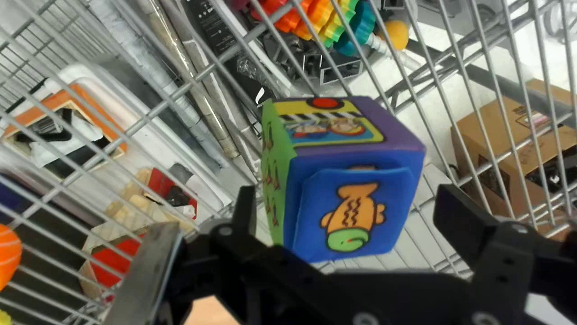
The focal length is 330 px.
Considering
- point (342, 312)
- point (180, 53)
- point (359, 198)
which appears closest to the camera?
point (342, 312)

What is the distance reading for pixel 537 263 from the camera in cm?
11.1

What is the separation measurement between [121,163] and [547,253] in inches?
27.91

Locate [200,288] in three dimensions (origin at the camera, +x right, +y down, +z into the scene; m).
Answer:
(-0.030, 0.043, 0.114)

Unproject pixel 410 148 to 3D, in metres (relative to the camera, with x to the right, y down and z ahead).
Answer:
(0.056, -0.007, 0.152)

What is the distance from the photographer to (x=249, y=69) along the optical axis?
67.3cm

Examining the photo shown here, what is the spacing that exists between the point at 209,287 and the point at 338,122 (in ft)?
0.330

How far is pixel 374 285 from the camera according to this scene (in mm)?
92

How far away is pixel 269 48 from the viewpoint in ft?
2.245

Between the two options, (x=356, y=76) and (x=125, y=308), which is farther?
(x=356, y=76)

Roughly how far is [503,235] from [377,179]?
0.178 ft

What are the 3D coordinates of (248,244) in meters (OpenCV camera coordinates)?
(-0.013, 0.027, 0.110)

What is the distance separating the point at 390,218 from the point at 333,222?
0.098ft

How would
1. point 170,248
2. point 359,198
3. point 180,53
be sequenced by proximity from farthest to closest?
point 180,53 → point 359,198 → point 170,248

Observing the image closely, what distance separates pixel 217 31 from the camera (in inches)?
25.87

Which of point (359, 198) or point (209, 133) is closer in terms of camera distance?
point (359, 198)

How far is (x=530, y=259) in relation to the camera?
9.2cm

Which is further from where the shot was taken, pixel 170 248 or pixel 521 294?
pixel 170 248

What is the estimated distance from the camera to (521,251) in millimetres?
97

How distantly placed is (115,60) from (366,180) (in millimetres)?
767

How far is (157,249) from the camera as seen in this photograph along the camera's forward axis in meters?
0.106

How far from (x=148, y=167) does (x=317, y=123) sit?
0.612 metres

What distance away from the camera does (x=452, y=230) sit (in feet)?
0.480
